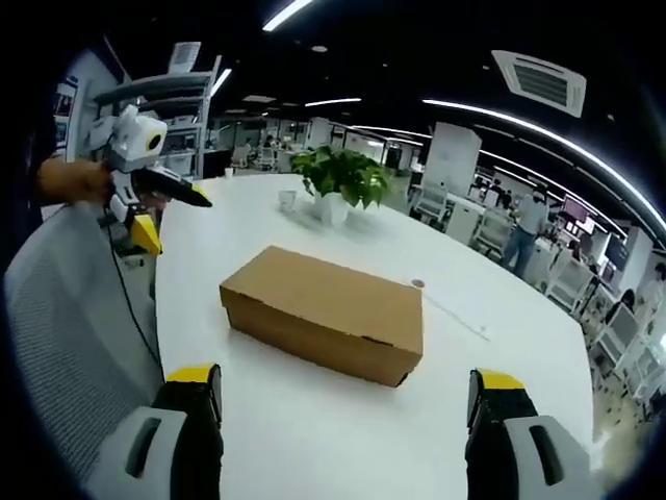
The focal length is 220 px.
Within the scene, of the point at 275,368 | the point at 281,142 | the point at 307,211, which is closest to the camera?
the point at 275,368

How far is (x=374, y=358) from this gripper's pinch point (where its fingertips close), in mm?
157

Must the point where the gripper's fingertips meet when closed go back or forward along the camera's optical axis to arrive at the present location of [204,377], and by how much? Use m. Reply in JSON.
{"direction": "back", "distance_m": 0.048}

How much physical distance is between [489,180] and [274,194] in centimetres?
632.9

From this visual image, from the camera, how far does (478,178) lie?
512.6 cm

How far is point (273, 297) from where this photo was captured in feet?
0.950

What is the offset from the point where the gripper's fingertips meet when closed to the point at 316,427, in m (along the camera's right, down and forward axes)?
(-0.045, 0.145, 0.093)

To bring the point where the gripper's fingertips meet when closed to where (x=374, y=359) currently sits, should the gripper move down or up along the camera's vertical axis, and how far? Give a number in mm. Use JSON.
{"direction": "down", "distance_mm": 67}

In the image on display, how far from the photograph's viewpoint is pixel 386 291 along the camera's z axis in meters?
0.351

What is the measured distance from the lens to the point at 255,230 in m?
0.675

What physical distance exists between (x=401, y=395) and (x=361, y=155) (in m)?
0.742

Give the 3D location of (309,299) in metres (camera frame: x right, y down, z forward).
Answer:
(-0.047, 0.045, 0.300)

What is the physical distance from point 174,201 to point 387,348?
3.833 feet

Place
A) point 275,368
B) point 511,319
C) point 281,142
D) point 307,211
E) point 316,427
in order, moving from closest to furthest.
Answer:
point 316,427 < point 275,368 < point 511,319 < point 307,211 < point 281,142

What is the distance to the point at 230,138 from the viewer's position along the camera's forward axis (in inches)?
195.48

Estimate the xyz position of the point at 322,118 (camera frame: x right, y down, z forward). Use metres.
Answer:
(-0.660, -4.483, 5.507)

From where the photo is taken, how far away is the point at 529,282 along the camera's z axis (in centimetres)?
221.7

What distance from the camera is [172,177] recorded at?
22.8 centimetres

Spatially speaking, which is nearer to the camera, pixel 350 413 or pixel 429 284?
pixel 350 413

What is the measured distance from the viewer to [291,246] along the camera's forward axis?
24.59 inches

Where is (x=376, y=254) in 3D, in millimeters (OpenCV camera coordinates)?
(100, -39, 680)

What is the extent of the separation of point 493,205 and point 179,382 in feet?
19.270

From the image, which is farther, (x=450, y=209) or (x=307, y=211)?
(x=450, y=209)

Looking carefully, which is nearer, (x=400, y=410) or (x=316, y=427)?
(x=316, y=427)

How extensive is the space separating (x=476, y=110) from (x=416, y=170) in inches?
101.27

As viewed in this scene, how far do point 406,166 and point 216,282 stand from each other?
20.085 ft

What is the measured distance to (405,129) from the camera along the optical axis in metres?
5.054
